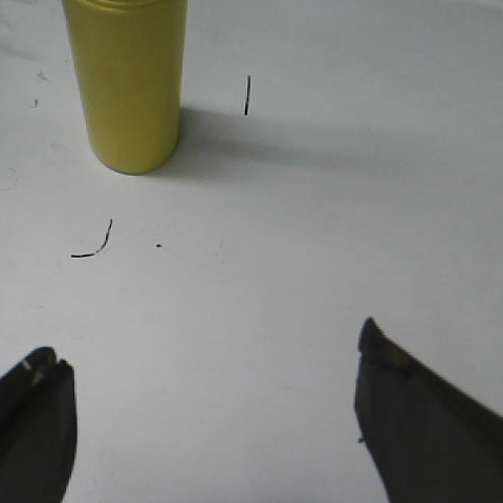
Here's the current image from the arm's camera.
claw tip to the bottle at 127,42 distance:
19.2 cm
